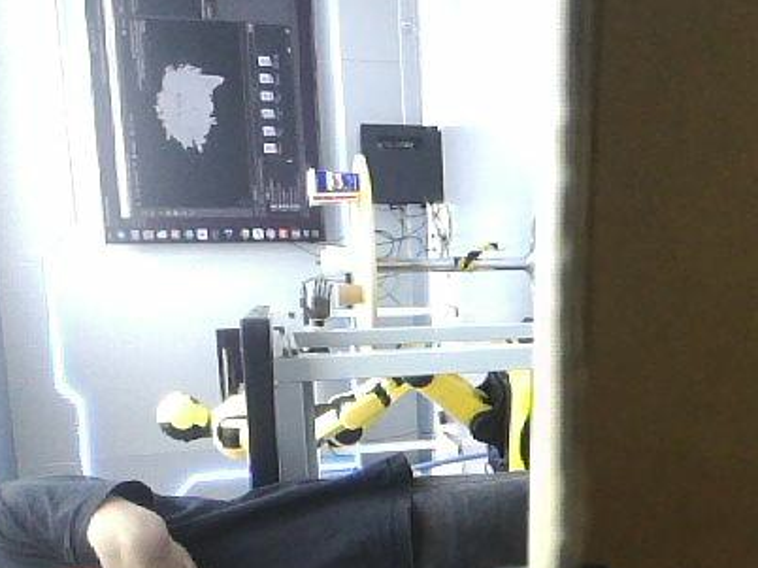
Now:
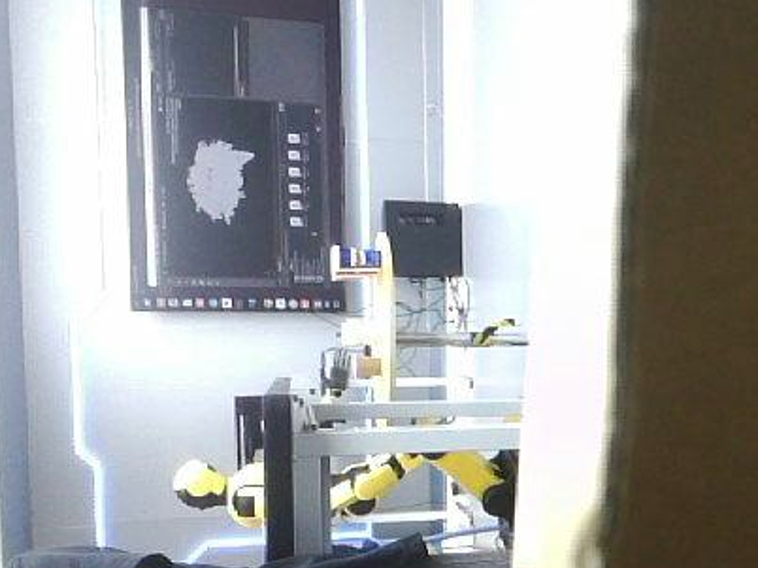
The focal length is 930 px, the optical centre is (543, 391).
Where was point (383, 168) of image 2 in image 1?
[358, 90]
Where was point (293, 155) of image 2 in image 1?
[264, 79]
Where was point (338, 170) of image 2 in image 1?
[312, 94]
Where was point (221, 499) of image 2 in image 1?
[205, 431]
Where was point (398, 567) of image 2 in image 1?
[382, 487]
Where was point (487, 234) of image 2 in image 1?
[467, 158]
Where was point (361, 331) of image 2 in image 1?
[341, 259]
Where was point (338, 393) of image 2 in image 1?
[320, 322]
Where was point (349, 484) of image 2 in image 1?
[335, 413]
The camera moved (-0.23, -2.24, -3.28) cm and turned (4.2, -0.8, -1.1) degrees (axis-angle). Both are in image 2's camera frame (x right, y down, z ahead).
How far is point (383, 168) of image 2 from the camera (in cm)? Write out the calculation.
Match in image 1: (358, 90)
Lens distortion: small
Without the rotation = (358, 90) rotated by (-4.2, 0.8, 1.1) degrees = (380, 161)
Parallax in y = 161 - 168 = -7 px, too small to triangulate
Estimated depth ~ 480.7 cm
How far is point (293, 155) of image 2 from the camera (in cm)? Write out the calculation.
Match in image 1: (264, 79)
Lens distortion: small
Without the rotation = (264, 79) rotated by (-4.2, 0.8, 1.1) degrees = (289, 149)
Parallax in y = 149 - 155 = -6 px, too small to triangulate
Estimated depth ~ 472.6 cm
